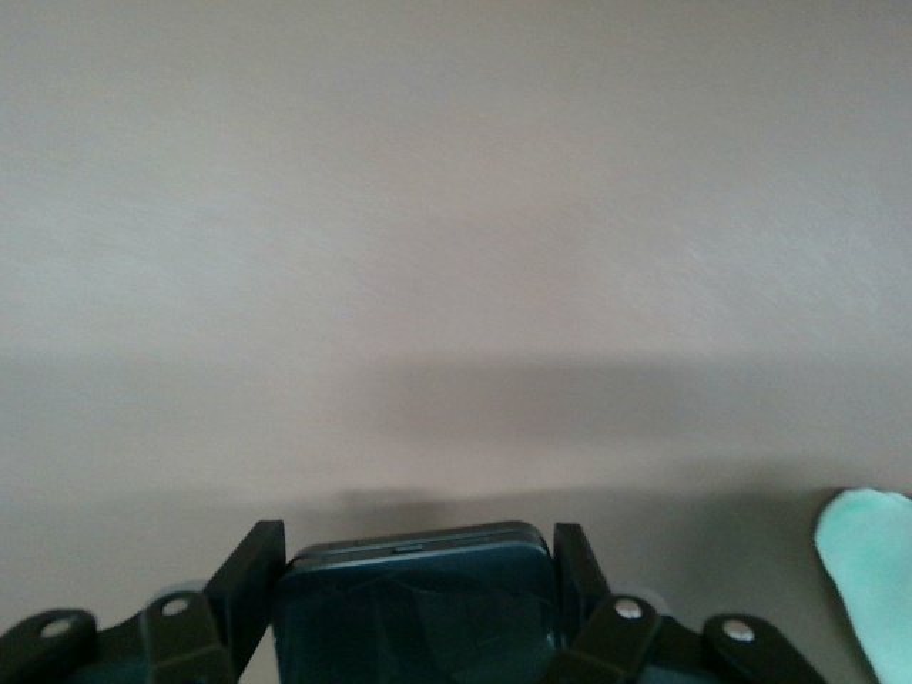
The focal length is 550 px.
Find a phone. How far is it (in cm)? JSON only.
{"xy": [448, 606], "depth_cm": 13.4}
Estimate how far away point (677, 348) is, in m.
0.216
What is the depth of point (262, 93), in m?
0.205
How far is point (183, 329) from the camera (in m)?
0.207
